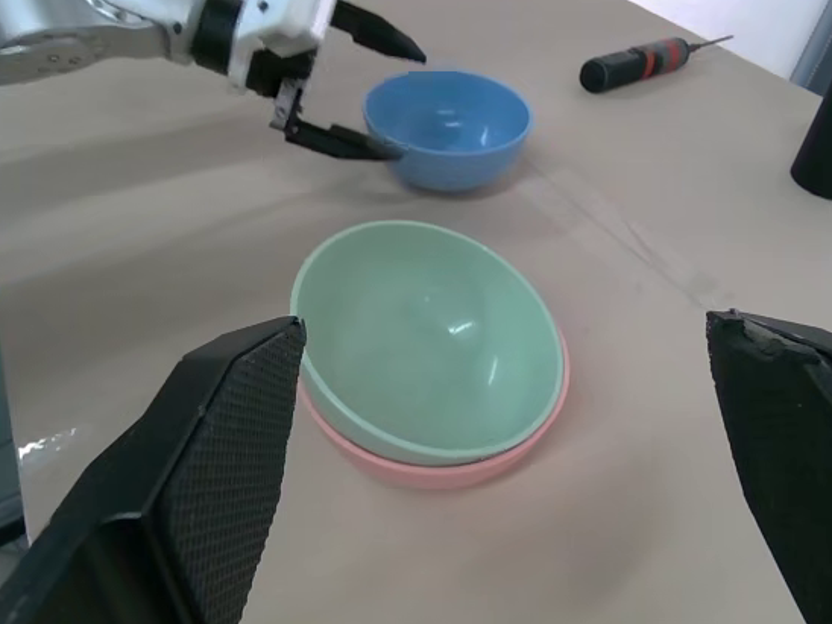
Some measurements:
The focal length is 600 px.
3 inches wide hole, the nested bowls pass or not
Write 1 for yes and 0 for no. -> 0
